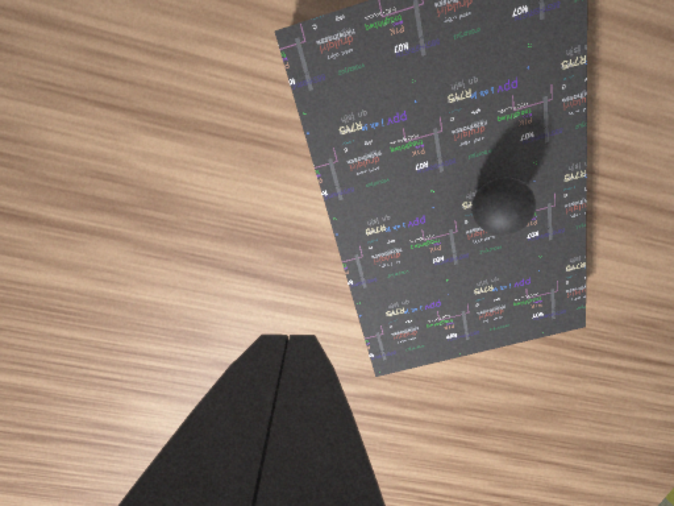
Q1. What is the distance between the camera and the ball at (503, 206)? Roughly is fine. Write numbers in words.
A1. one hundred fifty-one millimetres

Q2. Tell me how far into the scene the book at (425, 154) sits, measured from the camera. Roughly is fine. Write numbers in words.
A2. one hundred sixty-nine millimetres

Q3. For this image, is the surface at (133, 352) less than 100 millimetres away from the camera?
A3. no

Q4. Please report how much more distance separates the camera from the surface at (130, 256) than from the surface at (392, 11). Roughly is fine. Write numbers in words.
A4. sixty-four millimetres

Q5. depth of the surface at (136, 409)
Roughly is fine. Write numbers in words.
A5. two hundred fifty-six millimetres

Q6. which is nearer, the surface at (99, 110) or the surface at (149, 318)
A6. the surface at (99, 110)

Q7. I'm wondering how far the ball at (503, 206) is from the book at (425, 154). Roughly is fine. Write numbers in words.
A7. forty-seven millimetres

Q8. Estimate depth: the surface at (140, 121). Roughly is fine. Write numbers in words.
A8. one hundred eighty-two millimetres

